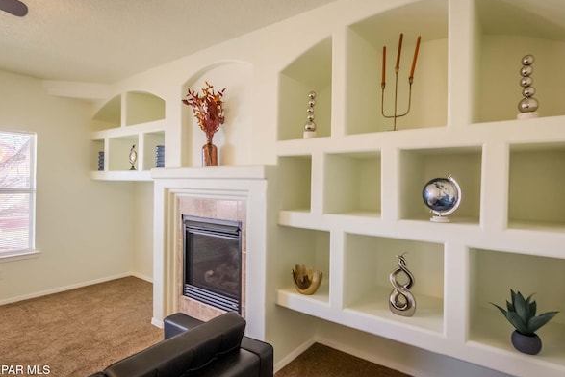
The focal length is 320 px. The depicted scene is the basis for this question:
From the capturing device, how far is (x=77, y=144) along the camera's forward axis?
4.24 metres

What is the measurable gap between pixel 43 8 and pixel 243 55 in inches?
57.0

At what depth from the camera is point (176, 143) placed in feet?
10.6

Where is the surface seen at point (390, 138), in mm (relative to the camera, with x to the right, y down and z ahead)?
(660, -304, 1905)

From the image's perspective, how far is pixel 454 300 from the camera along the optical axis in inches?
66.5

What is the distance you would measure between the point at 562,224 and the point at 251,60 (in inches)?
96.2

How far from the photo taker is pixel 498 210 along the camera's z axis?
157cm

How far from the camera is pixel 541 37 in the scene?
1893 millimetres

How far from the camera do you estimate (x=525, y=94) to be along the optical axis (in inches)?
65.7

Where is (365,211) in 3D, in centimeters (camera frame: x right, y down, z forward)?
(66, 18, 249)

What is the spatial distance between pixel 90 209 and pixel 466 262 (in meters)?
4.48

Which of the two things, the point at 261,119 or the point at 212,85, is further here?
the point at 212,85

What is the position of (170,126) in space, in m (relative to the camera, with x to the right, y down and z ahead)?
(-1.16, -0.64, 3.29)

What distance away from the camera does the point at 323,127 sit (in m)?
2.77

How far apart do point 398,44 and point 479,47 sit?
0.54m

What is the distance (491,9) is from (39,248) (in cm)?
502

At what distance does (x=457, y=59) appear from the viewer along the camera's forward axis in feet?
5.62

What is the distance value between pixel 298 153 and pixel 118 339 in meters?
2.27

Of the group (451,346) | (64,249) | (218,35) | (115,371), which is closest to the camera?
(115,371)

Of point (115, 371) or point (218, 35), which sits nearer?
point (115, 371)

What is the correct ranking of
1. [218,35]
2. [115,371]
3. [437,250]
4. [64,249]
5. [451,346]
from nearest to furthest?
[115,371] → [451,346] → [437,250] → [218,35] → [64,249]

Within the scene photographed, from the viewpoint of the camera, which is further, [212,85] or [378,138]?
[212,85]

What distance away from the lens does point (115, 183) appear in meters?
4.60
